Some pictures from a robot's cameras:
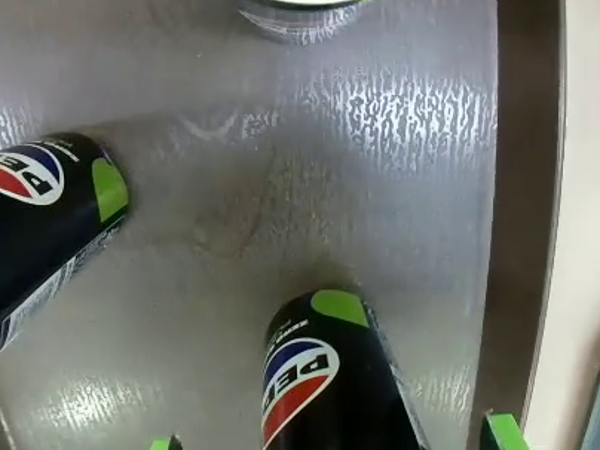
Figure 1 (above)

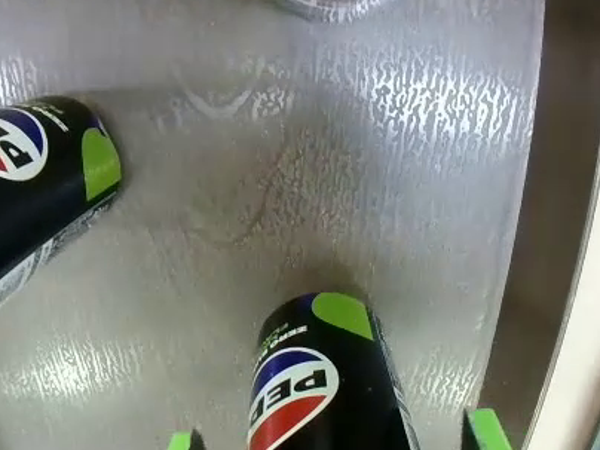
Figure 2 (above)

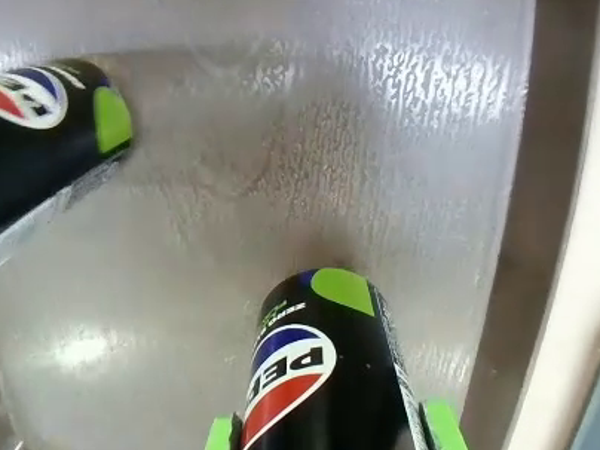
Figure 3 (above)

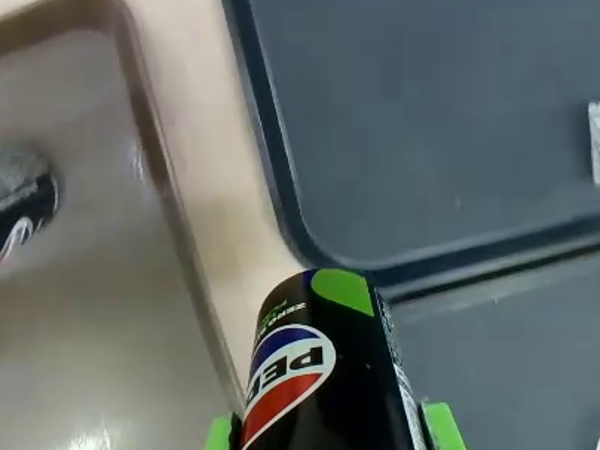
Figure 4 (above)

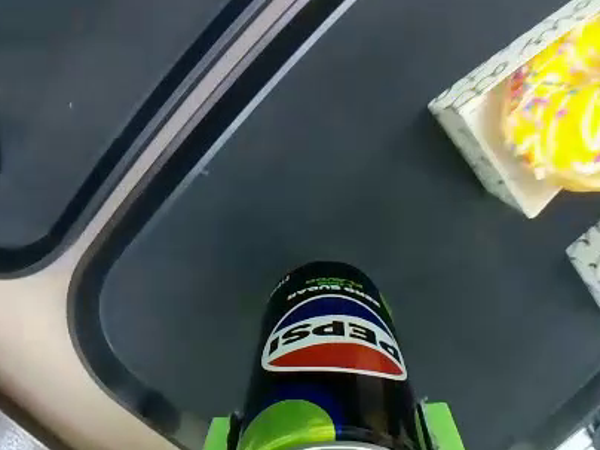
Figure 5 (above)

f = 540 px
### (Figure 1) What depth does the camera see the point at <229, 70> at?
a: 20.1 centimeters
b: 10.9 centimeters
a: 20.1 centimeters

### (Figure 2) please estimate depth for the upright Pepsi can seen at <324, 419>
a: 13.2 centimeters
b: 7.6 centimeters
a: 13.2 centimeters

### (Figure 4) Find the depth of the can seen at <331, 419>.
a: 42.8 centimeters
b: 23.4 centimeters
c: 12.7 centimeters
c: 12.7 centimeters

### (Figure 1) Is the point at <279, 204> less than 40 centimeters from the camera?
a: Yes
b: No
a: Yes

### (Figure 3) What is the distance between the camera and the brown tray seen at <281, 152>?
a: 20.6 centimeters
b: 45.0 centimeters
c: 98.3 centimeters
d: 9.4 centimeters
a: 20.6 centimeters

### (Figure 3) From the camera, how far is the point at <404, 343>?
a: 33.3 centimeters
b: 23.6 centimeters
b: 23.6 centimeters

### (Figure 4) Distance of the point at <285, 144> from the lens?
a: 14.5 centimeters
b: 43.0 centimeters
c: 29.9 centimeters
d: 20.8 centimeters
c: 29.9 centimeters

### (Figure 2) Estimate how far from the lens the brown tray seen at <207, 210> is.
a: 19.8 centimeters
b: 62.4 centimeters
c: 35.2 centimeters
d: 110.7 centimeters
a: 19.8 centimeters

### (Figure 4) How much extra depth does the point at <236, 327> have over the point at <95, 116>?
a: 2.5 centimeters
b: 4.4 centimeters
b: 4.4 centimeters

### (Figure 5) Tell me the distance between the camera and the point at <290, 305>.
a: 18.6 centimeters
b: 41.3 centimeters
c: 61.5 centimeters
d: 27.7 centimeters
a: 18.6 centimeters

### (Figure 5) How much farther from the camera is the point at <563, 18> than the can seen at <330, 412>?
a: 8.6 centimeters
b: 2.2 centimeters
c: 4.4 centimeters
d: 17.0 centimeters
a: 8.6 centimeters

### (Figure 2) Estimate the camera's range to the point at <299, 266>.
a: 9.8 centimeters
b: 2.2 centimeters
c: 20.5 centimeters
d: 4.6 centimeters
c: 20.5 centimeters

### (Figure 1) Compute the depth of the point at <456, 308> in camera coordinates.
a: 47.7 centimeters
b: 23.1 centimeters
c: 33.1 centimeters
b: 23.1 centimeters

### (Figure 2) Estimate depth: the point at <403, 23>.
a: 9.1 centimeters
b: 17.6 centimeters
b: 17.6 centimeters

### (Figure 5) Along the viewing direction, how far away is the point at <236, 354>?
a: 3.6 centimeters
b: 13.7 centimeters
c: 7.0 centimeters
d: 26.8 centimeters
d: 26.8 centimeters

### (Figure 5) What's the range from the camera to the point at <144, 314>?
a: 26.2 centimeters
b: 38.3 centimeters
a: 26.2 centimeters

